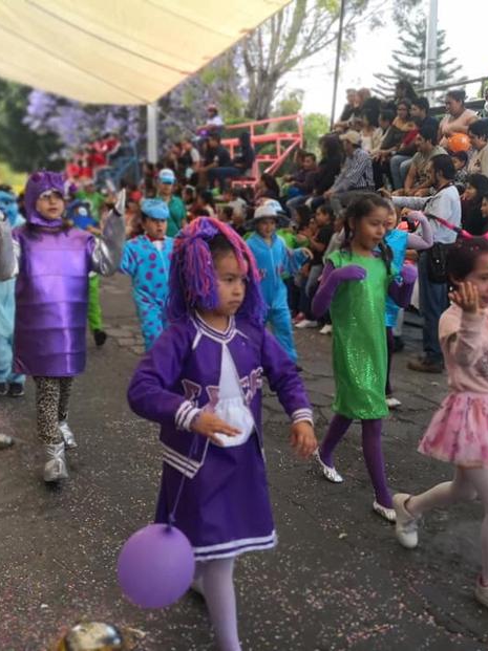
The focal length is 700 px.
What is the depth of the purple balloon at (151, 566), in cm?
208.6
